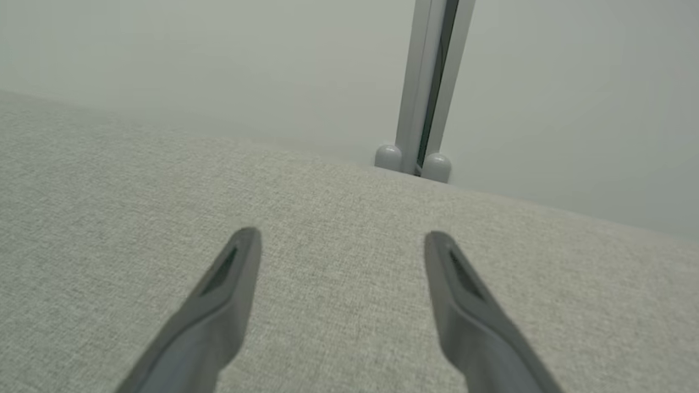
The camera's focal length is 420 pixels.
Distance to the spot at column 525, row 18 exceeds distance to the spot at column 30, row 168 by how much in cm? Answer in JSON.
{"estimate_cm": 20}

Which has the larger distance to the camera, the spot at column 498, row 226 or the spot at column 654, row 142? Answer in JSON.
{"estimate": "spot at column 654, row 142"}

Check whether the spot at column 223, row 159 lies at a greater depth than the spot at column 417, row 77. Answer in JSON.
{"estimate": false}

